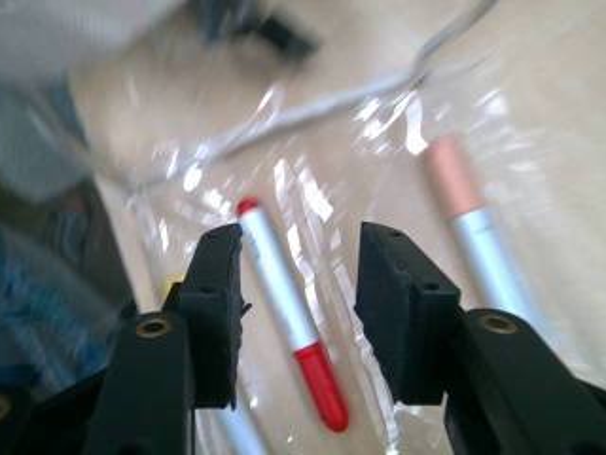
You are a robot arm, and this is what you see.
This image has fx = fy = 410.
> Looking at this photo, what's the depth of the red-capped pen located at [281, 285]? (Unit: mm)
It's roughly 231 mm from the lens.
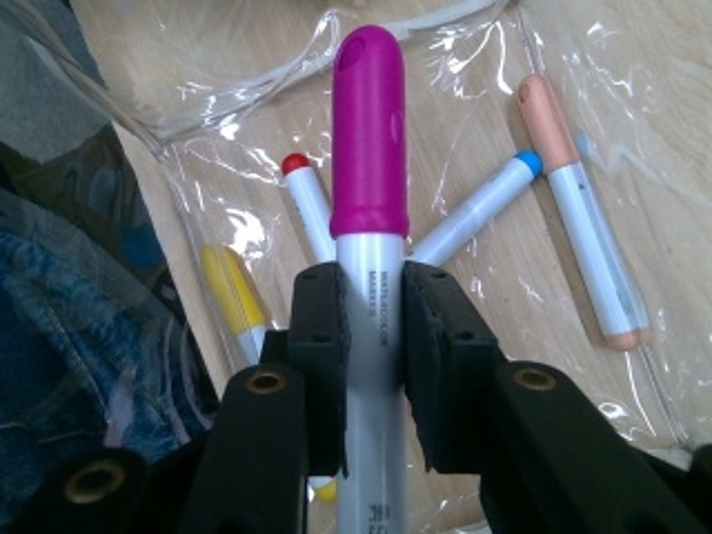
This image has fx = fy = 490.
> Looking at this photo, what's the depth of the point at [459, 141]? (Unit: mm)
It's roughly 245 mm from the lens.
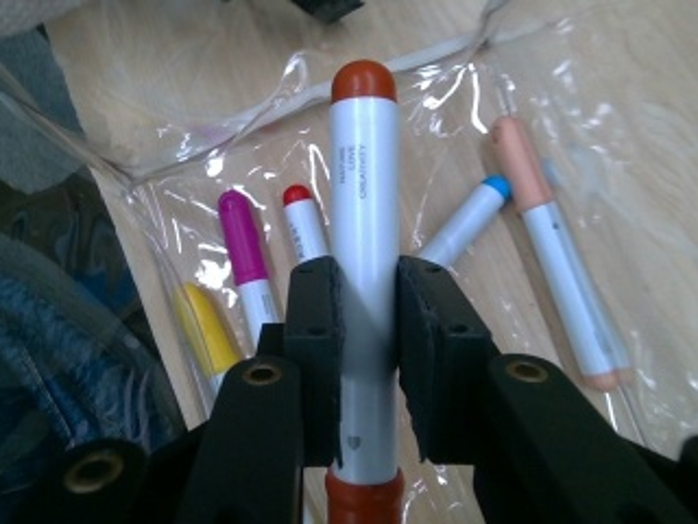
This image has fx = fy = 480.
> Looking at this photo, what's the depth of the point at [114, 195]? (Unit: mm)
It's roughly 240 mm from the lens.
